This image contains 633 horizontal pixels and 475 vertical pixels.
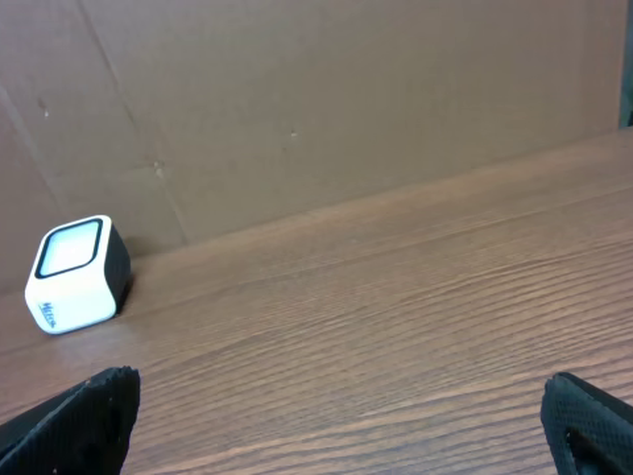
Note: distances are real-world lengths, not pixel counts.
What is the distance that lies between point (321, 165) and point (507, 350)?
374 millimetres

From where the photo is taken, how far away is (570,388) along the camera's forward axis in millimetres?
82

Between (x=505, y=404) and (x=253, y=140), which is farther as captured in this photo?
(x=253, y=140)

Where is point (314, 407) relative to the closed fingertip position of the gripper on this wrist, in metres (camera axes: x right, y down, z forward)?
(-0.006, 0.091, 0.222)

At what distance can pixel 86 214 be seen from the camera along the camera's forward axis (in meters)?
0.625

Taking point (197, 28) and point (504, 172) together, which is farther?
point (504, 172)

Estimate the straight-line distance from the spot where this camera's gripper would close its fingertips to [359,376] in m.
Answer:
0.248

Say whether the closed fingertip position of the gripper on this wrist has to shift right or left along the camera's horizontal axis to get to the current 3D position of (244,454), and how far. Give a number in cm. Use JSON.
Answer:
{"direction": "left", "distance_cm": 5.4}

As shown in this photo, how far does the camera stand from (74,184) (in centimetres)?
60.5

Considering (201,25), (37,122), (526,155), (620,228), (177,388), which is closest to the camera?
(177,388)

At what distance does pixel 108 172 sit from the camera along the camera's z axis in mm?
599

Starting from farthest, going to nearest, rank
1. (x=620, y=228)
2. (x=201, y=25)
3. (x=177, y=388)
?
1. (x=201, y=25)
2. (x=620, y=228)
3. (x=177, y=388)

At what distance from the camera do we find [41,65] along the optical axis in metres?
0.536

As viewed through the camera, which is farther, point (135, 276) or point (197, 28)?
point (135, 276)

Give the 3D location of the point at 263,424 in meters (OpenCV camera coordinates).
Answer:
(-0.039, 0.137, 0.316)

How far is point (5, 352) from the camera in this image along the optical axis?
19.88 inches

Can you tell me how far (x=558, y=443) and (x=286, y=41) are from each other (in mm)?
539

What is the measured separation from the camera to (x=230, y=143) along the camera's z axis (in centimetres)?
58.8

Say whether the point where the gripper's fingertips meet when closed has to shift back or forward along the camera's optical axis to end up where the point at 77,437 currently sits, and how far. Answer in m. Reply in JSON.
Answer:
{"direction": "back", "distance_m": 0.017}

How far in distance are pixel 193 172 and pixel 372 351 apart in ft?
1.249

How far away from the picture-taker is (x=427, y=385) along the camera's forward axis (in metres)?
0.305

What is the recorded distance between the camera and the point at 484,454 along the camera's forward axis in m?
0.250

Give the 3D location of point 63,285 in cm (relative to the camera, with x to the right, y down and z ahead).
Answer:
(-27.8, 5.3, 48.7)

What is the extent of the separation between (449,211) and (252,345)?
0.941 feet

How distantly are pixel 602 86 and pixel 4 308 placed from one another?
89.1cm

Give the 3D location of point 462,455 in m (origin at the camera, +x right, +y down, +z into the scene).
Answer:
(0.088, 0.132, 0.254)

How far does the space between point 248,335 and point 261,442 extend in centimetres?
12.4
